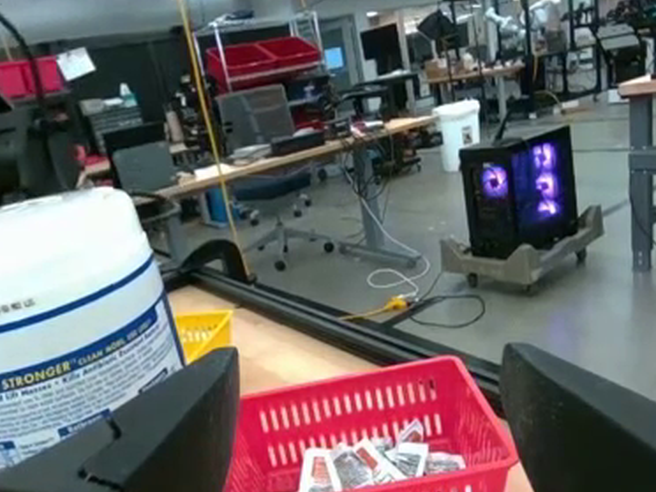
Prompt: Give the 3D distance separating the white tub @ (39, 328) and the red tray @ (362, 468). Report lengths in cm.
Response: 21

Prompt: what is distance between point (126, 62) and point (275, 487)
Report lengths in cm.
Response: 393

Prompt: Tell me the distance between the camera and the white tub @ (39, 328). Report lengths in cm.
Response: 17

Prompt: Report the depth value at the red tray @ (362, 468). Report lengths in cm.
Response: 32

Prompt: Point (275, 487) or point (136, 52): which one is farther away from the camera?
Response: point (136, 52)

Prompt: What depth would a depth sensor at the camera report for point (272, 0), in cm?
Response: 471

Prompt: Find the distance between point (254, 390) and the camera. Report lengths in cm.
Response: 48

